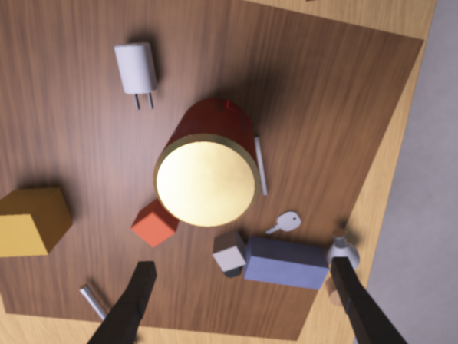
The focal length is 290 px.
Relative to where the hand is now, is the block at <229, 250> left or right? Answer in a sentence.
For alignment with the block at <229, 250>, the direction of travel is left.
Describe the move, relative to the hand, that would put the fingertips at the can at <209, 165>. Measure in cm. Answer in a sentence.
Along the gripper's own axes, the can at <209, 165> is offset from the fingertips by 2.2 cm left, 3.8 cm up and 5.1 cm forward.
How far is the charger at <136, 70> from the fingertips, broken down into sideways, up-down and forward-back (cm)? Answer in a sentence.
The move that takes the tool tip to the charger at <136, 70>, in its own frame, is 8.7 cm left, 8.9 cm up and 13.3 cm forward.
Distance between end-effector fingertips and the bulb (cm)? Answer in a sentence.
The gap from the gripper tips to the bulb is around 21.2 cm.
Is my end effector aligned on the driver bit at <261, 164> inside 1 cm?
No
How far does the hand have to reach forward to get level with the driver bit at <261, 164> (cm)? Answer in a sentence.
In the pointing direction, the distance still to close between the jaws and the driver bit at <261, 164> is 15.5 cm.
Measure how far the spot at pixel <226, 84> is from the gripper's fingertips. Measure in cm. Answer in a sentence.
From the fingertips, the distance to the spot at pixel <226, 84> comes to 17.6 cm.
